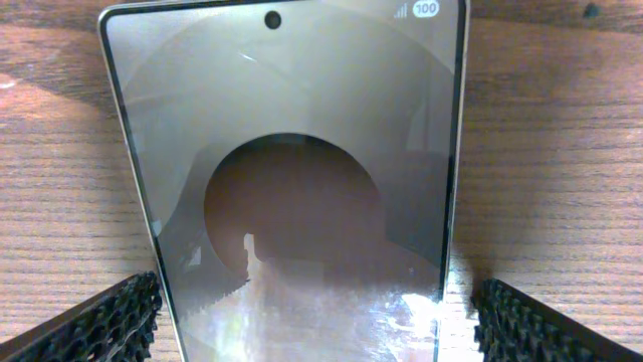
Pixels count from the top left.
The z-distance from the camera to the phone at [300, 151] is 7.7cm.
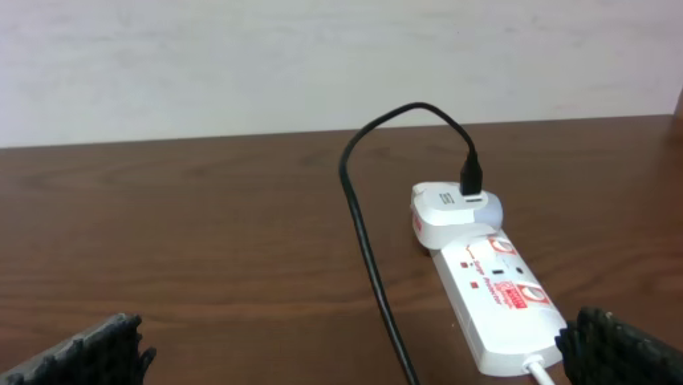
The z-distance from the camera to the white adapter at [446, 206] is 34.2cm.
